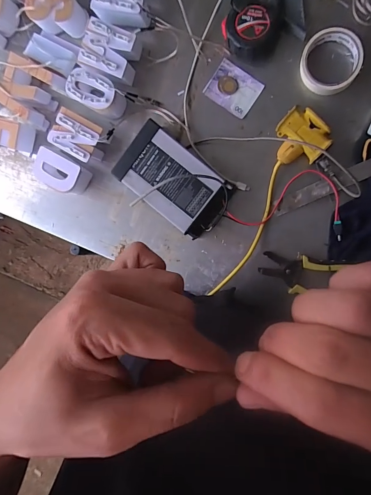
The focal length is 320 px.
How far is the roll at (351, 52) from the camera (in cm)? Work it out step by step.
Edge pixels: (330, 27), (330, 95)
Actual size ≈ 10.7 cm
Size in pixels = 95 - 27 = 68 px
Distance = focal length · actual size / size in pixels = 320 · 10.7 / 68 = 50.4 cm
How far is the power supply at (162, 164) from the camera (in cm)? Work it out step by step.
Edge pixels: (130, 144), (220, 218)
Actual size ≈ 19.6 cm
Size in pixels = √((220 - 130)² + (218 - 144)²) = 117 px
Distance = focal length · actual size / size in pixels = 320 · 19.6 / 117 = 53.6 cm
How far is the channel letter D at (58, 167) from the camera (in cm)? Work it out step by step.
Edge pixels: (34, 161), (88, 185)
Actual size ≈ 10.3 cm
Size in pixels = √((88 - 34)² + (185 - 161)²) = 59 px
Distance = focal length · actual size / size in pixels = 320 · 10.3 / 59 = 55.9 cm
